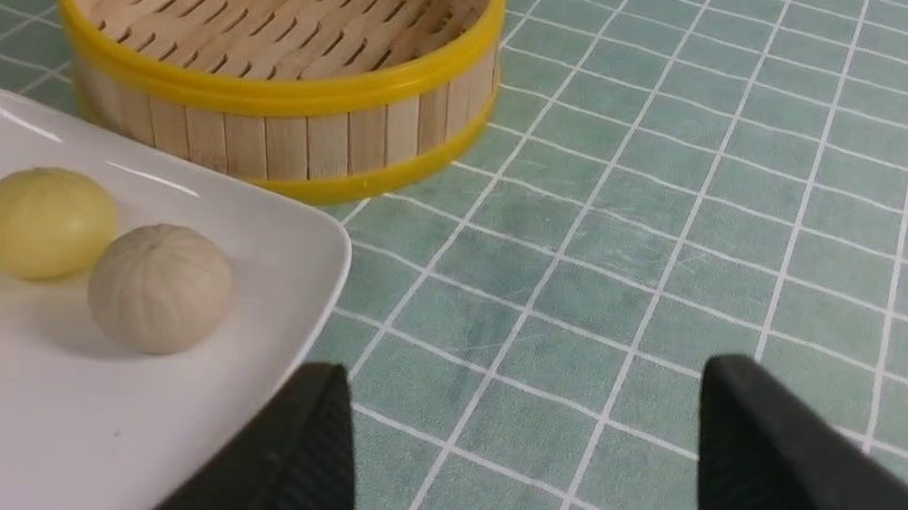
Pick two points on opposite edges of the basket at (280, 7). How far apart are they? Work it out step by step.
Physical span ≈ 20.0 cm
Opposite edges: (65, 24), (496, 57)
Apparent span = √((496 − 65)² + (57 − 24)²) = 432 px
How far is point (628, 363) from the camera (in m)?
0.41
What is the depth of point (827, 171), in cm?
53.1
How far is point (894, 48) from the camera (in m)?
0.64
